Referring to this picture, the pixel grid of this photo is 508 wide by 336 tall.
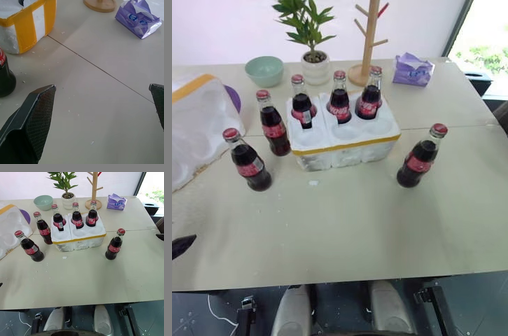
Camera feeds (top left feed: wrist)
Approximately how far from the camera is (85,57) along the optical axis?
35.7 centimetres

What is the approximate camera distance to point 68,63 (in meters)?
0.336

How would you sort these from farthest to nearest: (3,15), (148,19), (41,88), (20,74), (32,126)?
1. (148,19)
2. (20,74)
3. (3,15)
4. (41,88)
5. (32,126)

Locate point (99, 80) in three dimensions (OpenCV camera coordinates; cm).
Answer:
(4.2, -0.3, 33.2)

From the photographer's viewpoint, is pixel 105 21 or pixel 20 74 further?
pixel 105 21

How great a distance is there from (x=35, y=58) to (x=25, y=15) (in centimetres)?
10.1

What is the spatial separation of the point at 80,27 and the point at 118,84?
0.216 meters

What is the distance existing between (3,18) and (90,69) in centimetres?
20.9

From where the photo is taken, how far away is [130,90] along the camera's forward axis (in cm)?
33.5

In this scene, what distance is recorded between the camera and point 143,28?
1.389ft

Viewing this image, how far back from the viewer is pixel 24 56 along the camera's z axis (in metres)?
0.317

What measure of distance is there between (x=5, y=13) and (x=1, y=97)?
0.147m

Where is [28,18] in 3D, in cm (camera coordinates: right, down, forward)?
(-10.2, -12.3, 25.7)

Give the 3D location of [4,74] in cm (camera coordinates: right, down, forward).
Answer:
(-12.6, -1.2, 21.7)

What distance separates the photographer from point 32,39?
0.300m

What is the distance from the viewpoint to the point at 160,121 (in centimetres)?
8.6

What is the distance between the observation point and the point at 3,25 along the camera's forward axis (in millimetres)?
226

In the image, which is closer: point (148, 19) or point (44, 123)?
point (44, 123)

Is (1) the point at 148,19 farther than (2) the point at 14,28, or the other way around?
(1) the point at 148,19

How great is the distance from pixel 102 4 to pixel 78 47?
24.1cm

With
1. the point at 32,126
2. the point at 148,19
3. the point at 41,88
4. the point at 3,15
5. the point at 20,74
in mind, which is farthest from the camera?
the point at 148,19

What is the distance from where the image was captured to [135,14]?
420mm

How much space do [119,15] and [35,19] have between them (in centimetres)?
30.1
